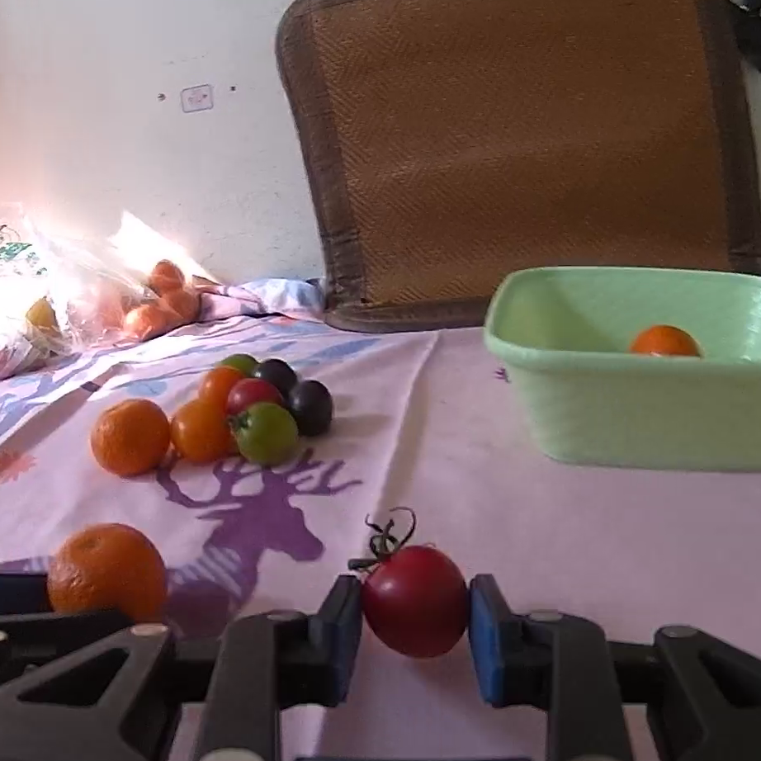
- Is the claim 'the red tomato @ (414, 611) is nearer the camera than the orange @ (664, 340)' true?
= yes
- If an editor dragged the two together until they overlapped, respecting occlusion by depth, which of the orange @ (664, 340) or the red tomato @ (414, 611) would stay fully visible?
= the red tomato
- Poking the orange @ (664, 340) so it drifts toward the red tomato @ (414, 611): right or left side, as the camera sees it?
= right
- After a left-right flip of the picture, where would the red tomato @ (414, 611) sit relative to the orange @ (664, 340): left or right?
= right
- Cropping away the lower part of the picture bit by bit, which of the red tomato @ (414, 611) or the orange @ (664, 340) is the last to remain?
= the orange
